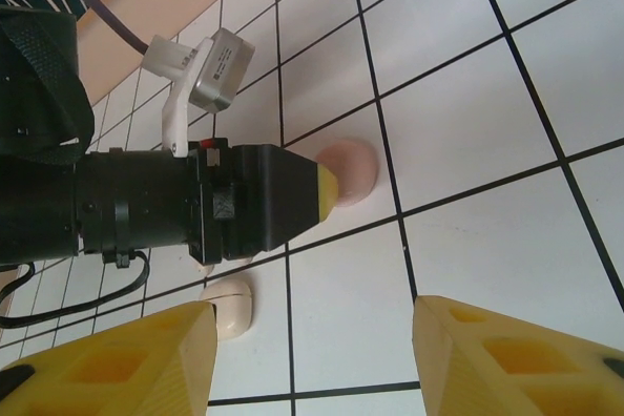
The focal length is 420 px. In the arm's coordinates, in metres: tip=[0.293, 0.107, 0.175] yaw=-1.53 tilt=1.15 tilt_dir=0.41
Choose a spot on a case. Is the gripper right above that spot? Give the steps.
Case: pixel (350, 171)
Where the gripper would land: (523, 372)
Error right in the picture ≈ -0.075 m
Error up in the picture ≈ 0.133 m
Picture right, in the arm's axes = (cos(yaw), sin(yaw)) = (cos(-1.53), sin(-1.53)) = (0.041, -0.999)
Picture up, in the arm's axes = (-sin(yaw), cos(yaw)) = (0.999, 0.041)
Move = error right * picture right + error up * picture up = -0.075 * (0.041, -0.999) + 0.133 * (0.999, 0.041) = (0.130, 0.080) m
New position = tip + move = (0.293, 0.107) + (0.130, 0.080) = (0.423, 0.187) m
Distance to move = sqrt(0.130^2 + 0.080^2) = 0.153 m
Lined up (within 0.02 m)? 0.153 >= 0.02, so no
